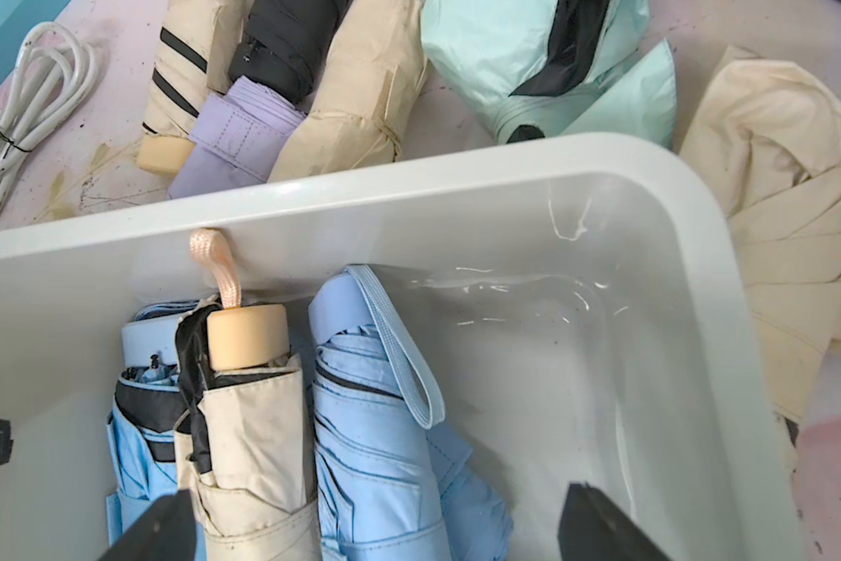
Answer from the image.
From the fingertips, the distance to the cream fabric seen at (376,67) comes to 9.0 in.
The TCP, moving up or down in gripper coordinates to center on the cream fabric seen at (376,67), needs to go 1.7 in up.
